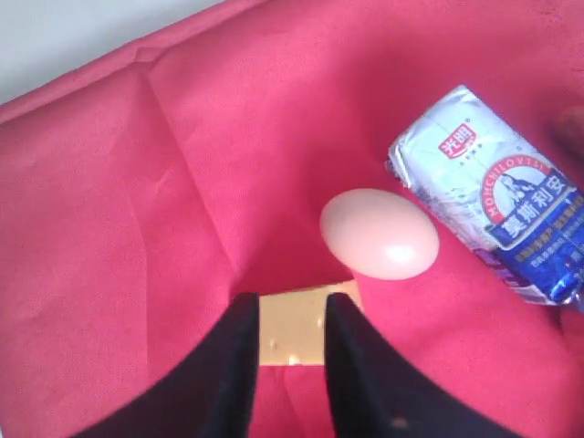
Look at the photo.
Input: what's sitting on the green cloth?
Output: the cloth is actually red
Input: gripper aperture needed for the egg at pixel (379, 233)? Tell me briefly.
Output: Looks like 0.059 meters.
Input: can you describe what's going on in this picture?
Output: a dark two-fingered gripper reaches in from the bottom over a creased red cloth, with a pale yellowish block at its fingertips. a pinkish egg lies just beyond it, next to a silver and blue carton with chinese writing. a bit of pale grey surface shows in the top left corner.
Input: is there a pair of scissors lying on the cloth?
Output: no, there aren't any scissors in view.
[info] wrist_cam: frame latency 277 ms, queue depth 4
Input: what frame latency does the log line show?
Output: the log line shows a frame latency of 277 ms.
